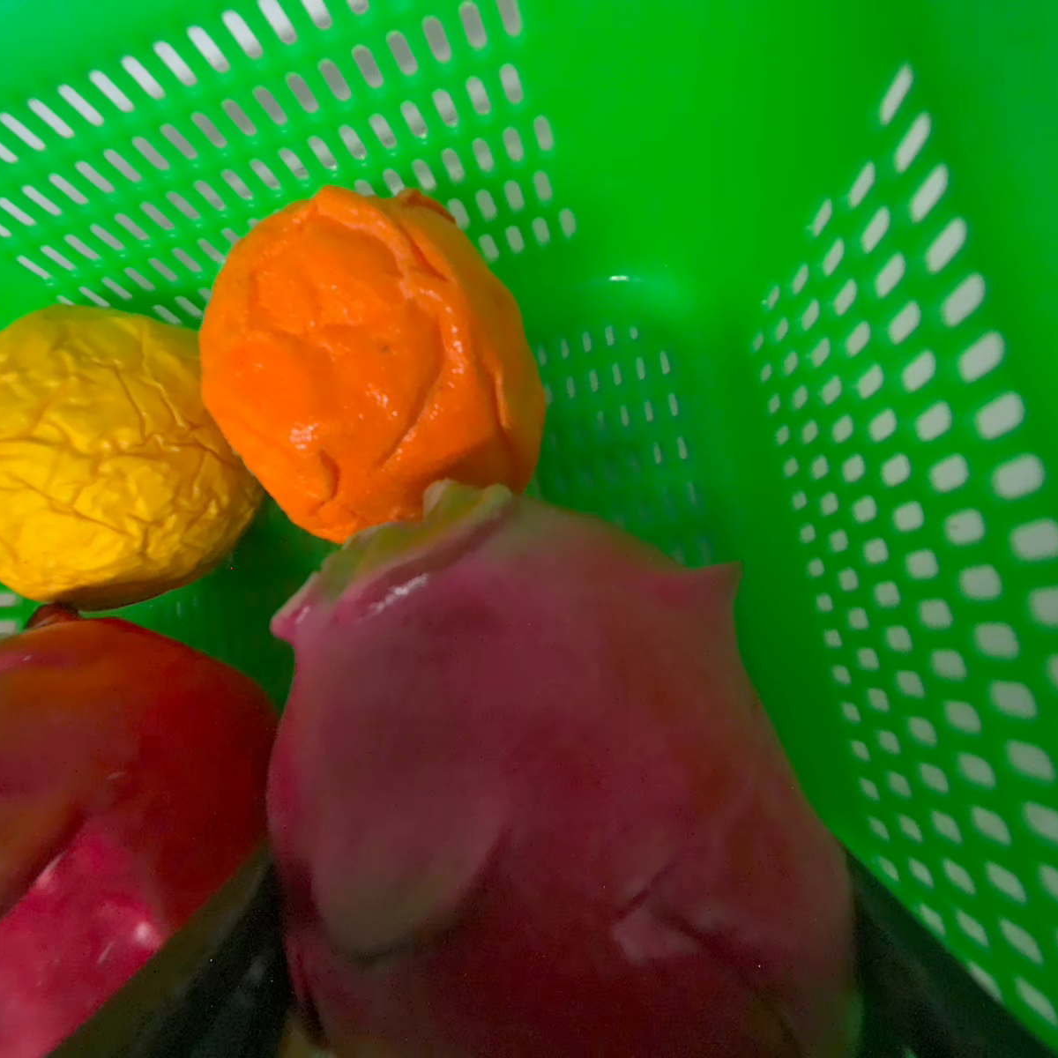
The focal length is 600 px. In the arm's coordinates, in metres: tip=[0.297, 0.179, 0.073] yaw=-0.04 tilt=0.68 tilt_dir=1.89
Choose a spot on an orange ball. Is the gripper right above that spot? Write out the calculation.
Orange ball: at (370, 372)
Spot straight below the gripper: (547, 858)
Error right in the image ≈ -0.030 m
Error up in the image ≈ 0.077 m
Image right, in the arm's axes = (cos(yaw), sin(yaw)) = (cos(-0.04), sin(-0.04)) = (0.999, -0.040)
Image up, in the arm's axes = (-sin(yaw), cos(yaw)) = (0.040, 0.999)
Move = error right × image right + error up × image up = -0.030 × (0.999, -0.040) + 0.077 × (0.040, 0.999) = (-0.027, 0.078) m
Goal = tip + move = (0.297, 0.179) + (-0.027, 0.078) = (0.270, 0.257) m
Distance to move = √((-0.027)² + 0.078²) = 0.083 m
Lined up (within 0.02 m)? 0.083 ≥ 0.02, so no
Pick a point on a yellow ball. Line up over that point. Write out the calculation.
Yellow ball: at (100, 494)
Spot straight below the gripper: (547, 858)
Error right in the image ≈ -0.099 m
Error up in the image ≈ 0.061 m
Image right, in the arm's axes = (cos(yaw), sin(yaw)) = (cos(-0.04), sin(-0.04)) = (0.999, -0.040)
Image up, in the arm's axes = (-sin(yaw), cos(yaw)) = (0.040, 0.999)
Move = error right × image right + error up × image up = -0.099 × (0.999, -0.040) + 0.061 × (0.040, 0.999) = (-0.096, 0.065) m
Goal = tip + move = (0.297, 0.179) + (-0.096, 0.065) = (0.201, 0.244) m
Distance to move = √((-0.096)² + 0.065²) = 0.116 m
Lined up before the move (within 0.02 m)? 0.116 ≥ 0.02, so no
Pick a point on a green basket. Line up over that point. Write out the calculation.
Green basket: at (882, 251)
Spot straight below the gripper: (547, 858)
Error right in the image ≈ 0.054 m
Error up in the image ≈ 0.086 m
Image right, in the arm's axes = (cos(yaw), sin(yaw)) = (cos(-0.04), sin(-0.04)) = (0.999, -0.040)
Image up, in the arm's axes = (-sin(yaw), cos(yaw)) = (0.040, 0.999)
Move = error right × image right + error up × image up = 0.054 × (0.999, -0.040) + 0.086 × (0.040, 0.999) = (0.057, 0.084) m
Goal = tip + move = (0.297, 0.179) + (0.057, 0.084) = (0.354, 0.263) m
Distance to move = √(0.057² + 0.084²) = 0.102 m
Lined up before the move (within 0.02 m)? 0.102 ≥ 0.02, so no
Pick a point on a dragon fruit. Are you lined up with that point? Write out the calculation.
Dragon fruit: at (558, 857)
Spot straight below the gripper: (547, 858)
Error right in the image ≈ 0.011 m
Error up in the image ≈ 0.011 m
Image right, in the arm's axes = (cos(yaw), sin(yaw)) = (cos(-0.04), sin(-0.04)) = (0.999, -0.040)
Image up, in the arm's axes = (-sin(yaw), cos(yaw)) = (0.040, 0.999)
Move = error right × image right + error up × image up = 0.011 × (0.999, -0.040) + 0.011 × (0.040, 0.999) = (0.011, 0.011) m
Goal = tip + move = (0.297, 0.179) + (0.011, 0.011) = (0.308, 0.190) m
Distance to move = √(0.011² + 0.011²) = 0.016 m
Lined up (within 0.02 m)? 0.016 < 0.02, so yes
